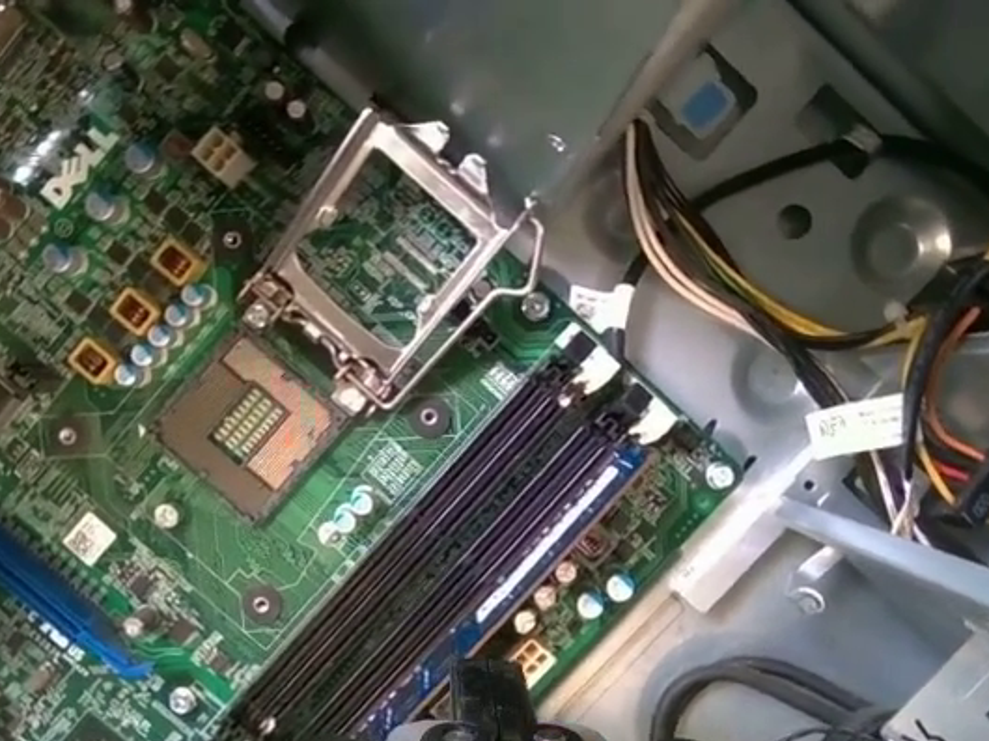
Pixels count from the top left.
(1) Were the wrist camera rolled upside down about its lens axis, would the square silver processor socket at (258, 402) show up to the left or right of the thin long blue-green circuit-board stick at (557, 542)?
A: left B: right
Solution: B: right
(2) Swinging the camera left or right would put the square silver processor socket at (258, 402) closer to the centre of view. Which is it?
A: right B: left
Solution: B: left
